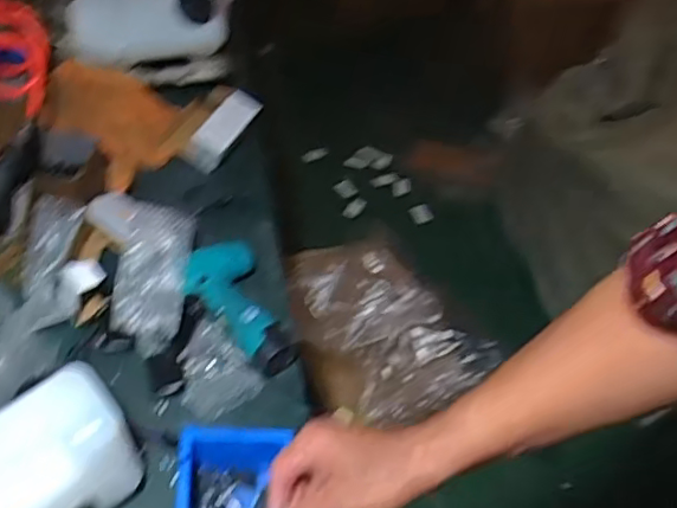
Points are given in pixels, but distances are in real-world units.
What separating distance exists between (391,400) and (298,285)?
275 millimetres

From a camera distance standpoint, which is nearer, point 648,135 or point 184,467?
point 184,467

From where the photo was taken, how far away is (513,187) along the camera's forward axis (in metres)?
2.199

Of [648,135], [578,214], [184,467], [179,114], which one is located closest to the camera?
[184,467]

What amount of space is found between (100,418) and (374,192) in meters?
1.669

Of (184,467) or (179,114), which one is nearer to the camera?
(184,467)

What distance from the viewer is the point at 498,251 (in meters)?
2.186

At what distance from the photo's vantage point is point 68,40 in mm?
1008

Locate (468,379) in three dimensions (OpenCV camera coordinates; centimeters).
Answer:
(21.9, 21.9, 131.2)

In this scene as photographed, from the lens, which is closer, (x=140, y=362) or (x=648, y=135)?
(x=140, y=362)

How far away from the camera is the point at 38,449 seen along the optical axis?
0.596 metres

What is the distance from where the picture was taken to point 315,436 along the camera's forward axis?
557 millimetres

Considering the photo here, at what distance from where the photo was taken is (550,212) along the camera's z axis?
216.6cm

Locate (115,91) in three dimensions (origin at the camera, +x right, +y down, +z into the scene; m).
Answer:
(-0.372, -0.271, 1.066)

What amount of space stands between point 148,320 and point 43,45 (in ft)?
1.643

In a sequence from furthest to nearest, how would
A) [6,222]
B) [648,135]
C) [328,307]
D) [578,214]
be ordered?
1. [578,214]
2. [648,135]
3. [328,307]
4. [6,222]

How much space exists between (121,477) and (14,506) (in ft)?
0.355

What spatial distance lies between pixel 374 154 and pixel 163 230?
4.935ft

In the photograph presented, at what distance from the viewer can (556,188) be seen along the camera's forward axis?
7.081 feet

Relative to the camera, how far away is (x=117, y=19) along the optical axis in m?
1.083

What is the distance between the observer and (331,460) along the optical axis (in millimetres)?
547

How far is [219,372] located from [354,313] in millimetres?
604

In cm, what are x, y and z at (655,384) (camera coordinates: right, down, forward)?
(19.5, 8.0, 49.1)
